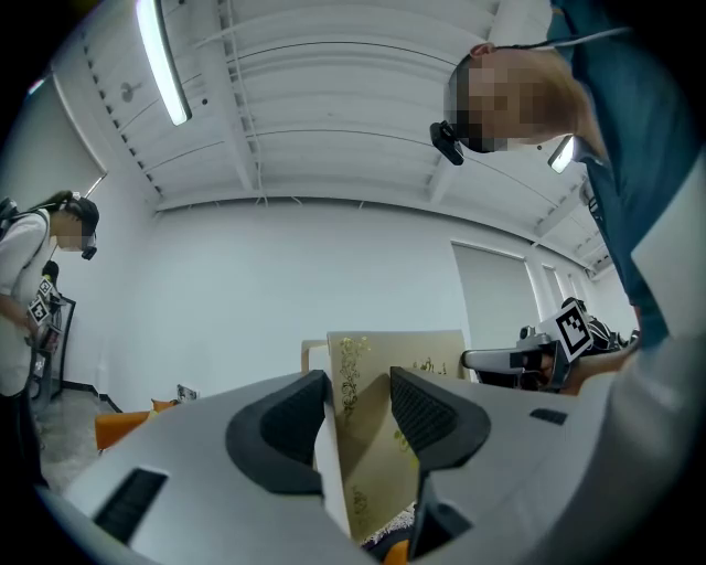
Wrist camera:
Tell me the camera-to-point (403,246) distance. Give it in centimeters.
148.0 centimeters
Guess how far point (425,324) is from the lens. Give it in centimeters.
118.2 centimeters
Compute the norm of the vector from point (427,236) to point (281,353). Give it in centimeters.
165.1 centimeters
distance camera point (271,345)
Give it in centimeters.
106.5 centimeters
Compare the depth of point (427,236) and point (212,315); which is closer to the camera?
point (212,315)
